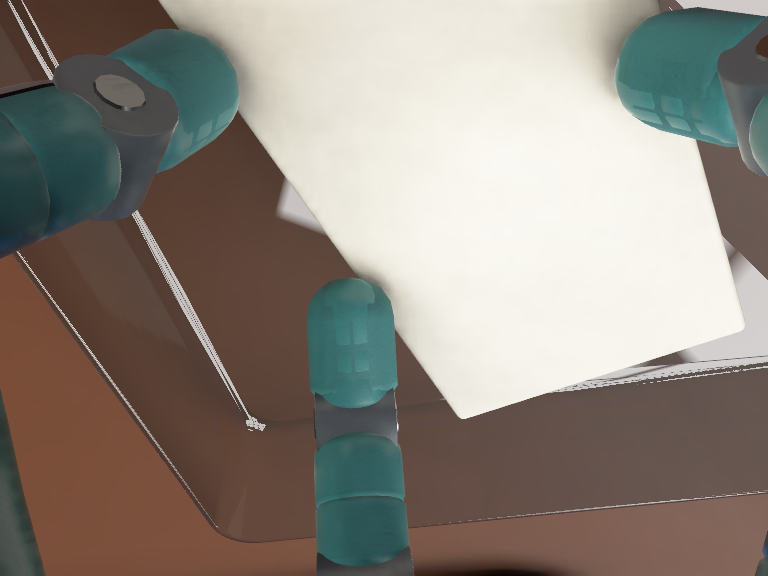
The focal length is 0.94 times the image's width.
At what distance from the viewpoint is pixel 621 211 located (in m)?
0.140

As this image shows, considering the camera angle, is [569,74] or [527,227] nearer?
[569,74]

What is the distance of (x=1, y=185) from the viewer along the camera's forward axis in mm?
78

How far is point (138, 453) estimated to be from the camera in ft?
0.928

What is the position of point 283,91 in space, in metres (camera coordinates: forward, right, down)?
(0.123, -0.017, -0.033)

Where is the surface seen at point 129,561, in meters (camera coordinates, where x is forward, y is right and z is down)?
(0.342, -0.119, 0.128)

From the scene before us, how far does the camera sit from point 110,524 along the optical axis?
1.047ft

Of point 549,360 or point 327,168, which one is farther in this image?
point 549,360

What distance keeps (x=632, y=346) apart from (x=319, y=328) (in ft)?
0.236

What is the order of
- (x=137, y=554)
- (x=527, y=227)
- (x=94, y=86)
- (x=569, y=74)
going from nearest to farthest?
(x=94, y=86)
(x=569, y=74)
(x=527, y=227)
(x=137, y=554)

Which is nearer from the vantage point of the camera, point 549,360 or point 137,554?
point 549,360

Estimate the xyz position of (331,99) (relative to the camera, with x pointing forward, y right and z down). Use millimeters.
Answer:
(124, -9, -32)

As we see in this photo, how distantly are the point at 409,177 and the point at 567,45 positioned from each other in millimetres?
36

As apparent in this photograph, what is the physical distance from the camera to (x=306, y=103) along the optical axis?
125mm

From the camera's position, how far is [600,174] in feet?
0.441

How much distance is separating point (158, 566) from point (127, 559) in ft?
0.048

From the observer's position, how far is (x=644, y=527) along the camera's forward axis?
312 mm

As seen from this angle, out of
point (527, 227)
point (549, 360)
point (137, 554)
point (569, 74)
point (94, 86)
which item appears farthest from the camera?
point (137, 554)

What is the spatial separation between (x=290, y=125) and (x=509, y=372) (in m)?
0.079

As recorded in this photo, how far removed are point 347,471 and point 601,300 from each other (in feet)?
0.212

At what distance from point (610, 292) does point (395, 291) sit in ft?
0.149

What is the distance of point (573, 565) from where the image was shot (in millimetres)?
335

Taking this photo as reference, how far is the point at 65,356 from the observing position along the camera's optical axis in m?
0.246
